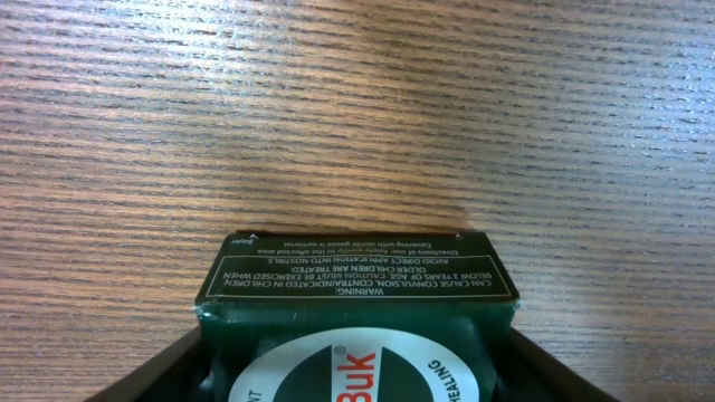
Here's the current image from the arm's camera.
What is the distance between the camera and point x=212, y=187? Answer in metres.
0.087 meters
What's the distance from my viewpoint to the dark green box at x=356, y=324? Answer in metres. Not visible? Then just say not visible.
0.069 meters
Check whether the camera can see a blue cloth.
no
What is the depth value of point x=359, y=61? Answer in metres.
0.076 meters
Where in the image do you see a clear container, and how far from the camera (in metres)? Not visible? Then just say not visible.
not visible
